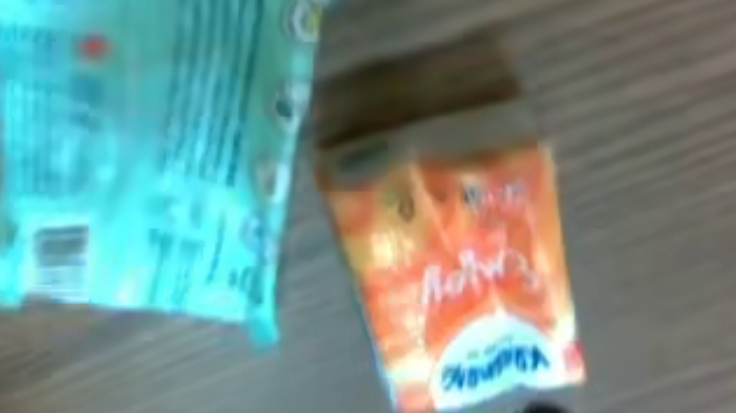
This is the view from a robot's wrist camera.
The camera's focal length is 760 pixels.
Q1. Quick check: how far is the orange packet seen at (454, 278) from the teal packet seen at (157, 82)?
1. 0.141 metres
2. 0.235 metres
3. 0.051 metres
4. 0.085 metres
A1. 4

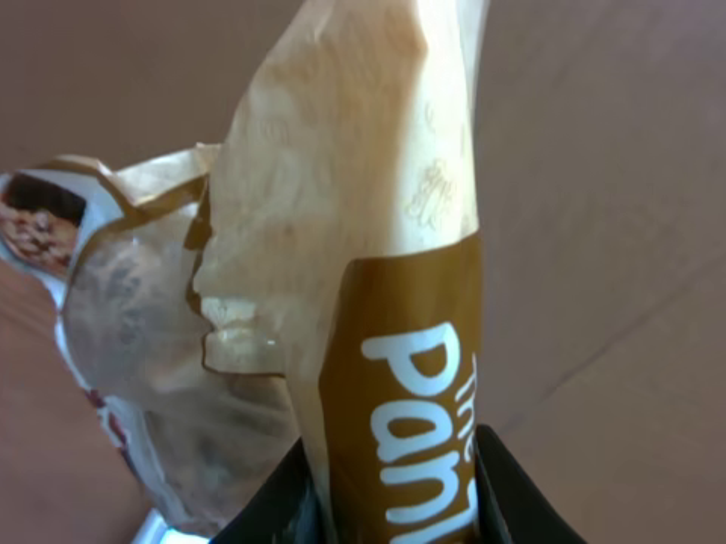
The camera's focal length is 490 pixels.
Q2. Quick check: how far is the spot at (617, 108) from the spot at (363, 402)?
1. 0.143 metres
2. 0.237 metres
3. 0.392 metres
A2. 2

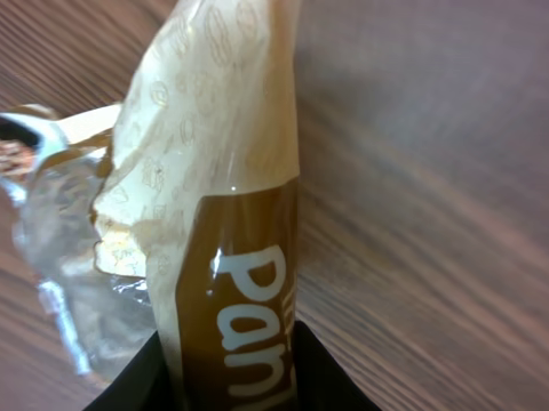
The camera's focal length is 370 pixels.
Q3. Quick check: how far is the spot at (61, 98) from the spot at (52, 378)?
1. 0.294 metres
2. 0.512 metres
3. 0.169 metres
A3. 3

